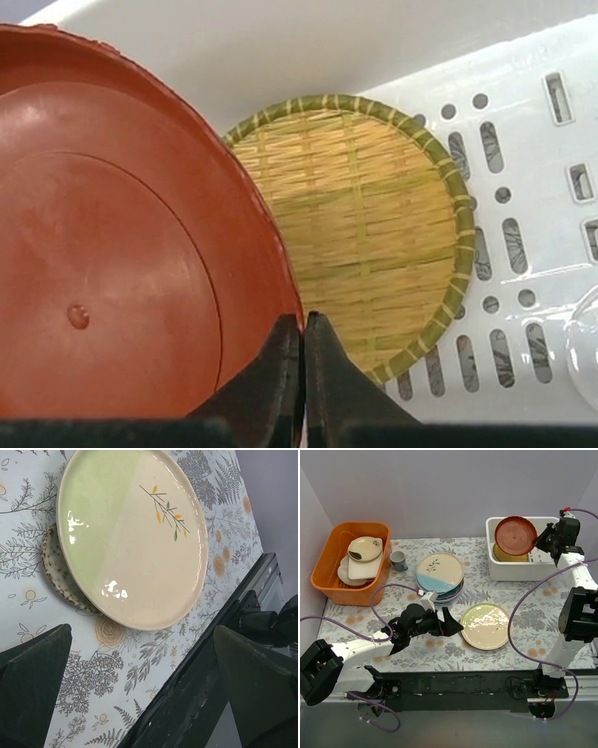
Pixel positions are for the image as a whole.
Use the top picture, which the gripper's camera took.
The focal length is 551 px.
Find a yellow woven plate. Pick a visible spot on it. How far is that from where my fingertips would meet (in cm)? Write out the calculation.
Where the fingertips would meet: at (303, 328), depth ≈ 14.9 cm
Yellow woven plate: at (351, 224), depth ≈ 32.0 cm
Ahead = object depth - fingertip depth = 32.0 - 14.9 = 17.1 cm
Right of the fingertips ≈ 2.6 cm
Down from the fingertips ≈ -3.9 cm
Straight-line distance = sqrt(ahead^2 + right^2 + down^2) = sqrt(17.1^2 + 2.6^2 + (-3.9)^2) = 17.7 cm
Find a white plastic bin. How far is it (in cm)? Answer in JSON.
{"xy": [561, 2], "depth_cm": 27.6}
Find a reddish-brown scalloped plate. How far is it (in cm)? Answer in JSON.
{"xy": [56, 281], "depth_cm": 17.6}
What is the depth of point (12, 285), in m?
0.183
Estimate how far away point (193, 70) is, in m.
0.315
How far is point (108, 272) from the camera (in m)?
0.168
